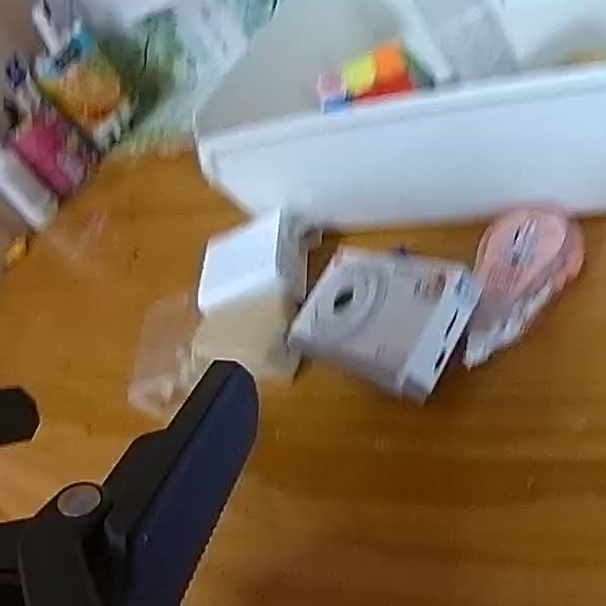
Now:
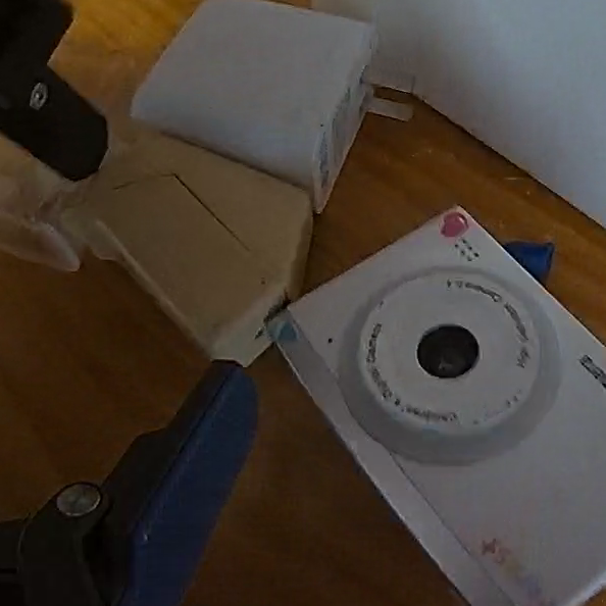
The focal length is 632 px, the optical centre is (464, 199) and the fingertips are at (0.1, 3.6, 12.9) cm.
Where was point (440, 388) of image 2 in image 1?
[344, 314]
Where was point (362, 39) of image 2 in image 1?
[277, 219]
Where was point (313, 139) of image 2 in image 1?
[271, 271]
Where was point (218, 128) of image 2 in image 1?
[234, 295]
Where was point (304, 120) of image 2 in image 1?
[265, 267]
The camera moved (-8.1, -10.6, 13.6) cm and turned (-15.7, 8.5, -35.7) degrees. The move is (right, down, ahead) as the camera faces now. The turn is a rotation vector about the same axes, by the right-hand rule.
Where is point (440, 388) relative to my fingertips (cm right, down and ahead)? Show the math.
Match in image 1: (344, 314)
Lens distortion: small
Without the rotation = (344, 314) rotated by (15.7, -8.5, 35.7) degrees = (254, 26)
Disparity in y = 26 - 388 = -362 px
Pixels from centre = 26 - 199 = -173 px
Depth = (focal length * move down - pixels from centre * move ahead) / disparity = (632 * (-10.6) - (-173) * 13.6) / (-362) = (-6699.2 - (-2352.8)) / (-362) = -4346.4 / (-362) = 12.0 cm
Right of the camera = (x - centre x) * depth / focal length = (440 - 464) * 12.0 / 632 = -0.5 cm
Down from the camera = (y - centre y) * depth / focal length = (388 - 199) * 12.0 / 632 = 3.6 cm
From the fingertips = (right, down, depth) - fingertips = (-0.5, 3.6, 12.0) - (0.1, 3.6, 12.9) = (-0.6, 0.0, -0.9) cm
Between the fingers? yes
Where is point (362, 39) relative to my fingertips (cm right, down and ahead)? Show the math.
Match in image 1: (277, 219)
Lens distortion: small
Without the rotation = (277, 219) rotated by (15.7, -8.5, 35.7) degrees = (244, -109)
Disparity in y = -109 - 39 = -148 px
Pixels from centre = -109 - 199 = -308 px
Depth = (focal length * move down - pixels from centre * move ahead) / disparity = (632 * (-10.6) - (-308) * 13.6) / (-148) = (-6699.2 - (-4188.8)) / (-148) = -2510.4 / (-148) = 17.0 cm
Right of the camera = (x - centre x) * depth / focal length = (362 - 464) * 17.0 / 632 = -2.7 cm
Down from the camera = (y - centre y) * depth / focal length = (39 - 199) * 17.0 / 632 = -4.3 cm
From the fingertips = (right, down, depth) - fingertips = (-2.7, -4.3, 17.0) - (0.1, 3.6, 12.9) = (-2.8, -7.9, 4.1) cm
Between the fingers? no
